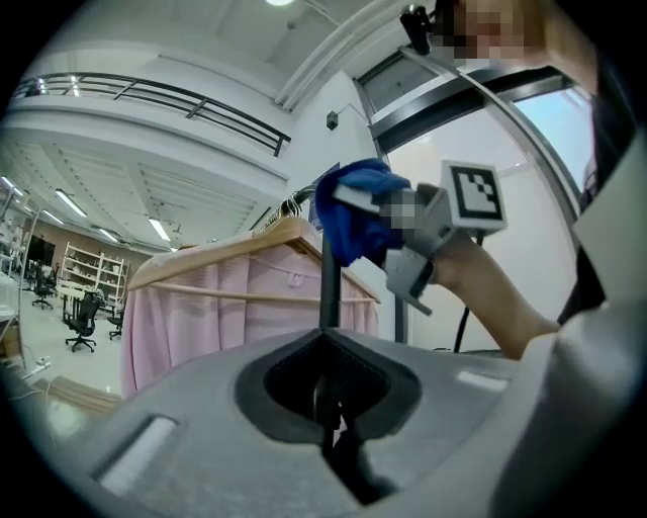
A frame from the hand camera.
What's the camera's distance to the pole at 329,287? No need to be exact. Spell it out.
=> sixteen centimetres
how far away is the cloth at 344,228 from the camera in this shot
No need to be exact. Spell it out.
=> eighteen centimetres
How much greater is the camera distance to the surface at 407,133 than to the surface at 267,305? No need to be exact. Spell it out.
=> seventy centimetres
If you measured straight from the cloth at 344,228 to the pole at 329,287 with a ruler, what would you get? No need to be exact. Spell it out.
=> seven centimetres
How much is the distance from the surface at 445,296 to the surface at 235,142? No need to be exact. Spell it out.
=> two hundred fourteen centimetres
If you measured straight from the surface at 349,136 to the surface at 337,166 with a ruler, what would you get? No need to be exact. Spell it out.
=> twenty-seven centimetres
Find the depth of the surface at 246,172. No need to be exact. Spell it out.
=> one hundred thirty-six centimetres
